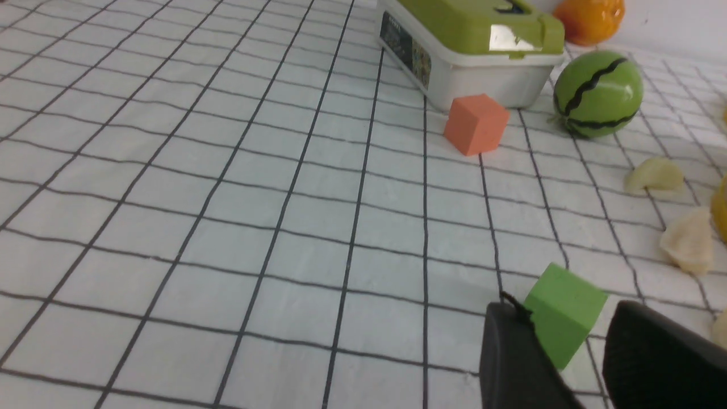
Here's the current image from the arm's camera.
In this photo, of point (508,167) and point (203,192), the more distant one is point (508,167).
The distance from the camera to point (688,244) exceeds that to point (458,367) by 4.2 inches.
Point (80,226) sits 12.0 inches from the camera.
